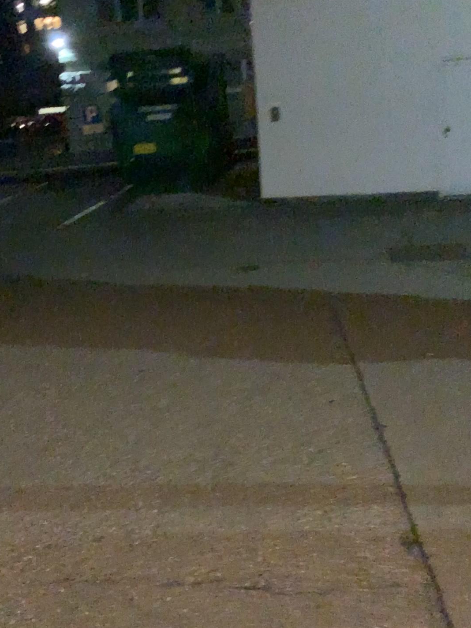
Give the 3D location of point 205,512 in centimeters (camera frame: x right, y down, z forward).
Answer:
(-12, 78, 274)

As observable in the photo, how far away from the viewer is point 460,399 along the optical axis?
3672mm

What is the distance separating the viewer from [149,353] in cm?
481

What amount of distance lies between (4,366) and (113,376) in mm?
909

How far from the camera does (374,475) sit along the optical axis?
2945 millimetres

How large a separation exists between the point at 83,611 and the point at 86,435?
4.61 ft

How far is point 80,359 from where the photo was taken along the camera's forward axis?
187 inches

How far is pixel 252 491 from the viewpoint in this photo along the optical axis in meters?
2.87

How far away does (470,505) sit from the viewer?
2.64 m

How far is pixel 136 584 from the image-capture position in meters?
2.30

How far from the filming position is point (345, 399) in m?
3.80

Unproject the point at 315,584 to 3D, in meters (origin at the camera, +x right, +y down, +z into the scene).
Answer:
(0.25, 0.87, 2.23)

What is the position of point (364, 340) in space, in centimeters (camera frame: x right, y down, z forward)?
(88, 18, 481)

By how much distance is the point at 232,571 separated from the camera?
2335mm

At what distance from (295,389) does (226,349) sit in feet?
3.00
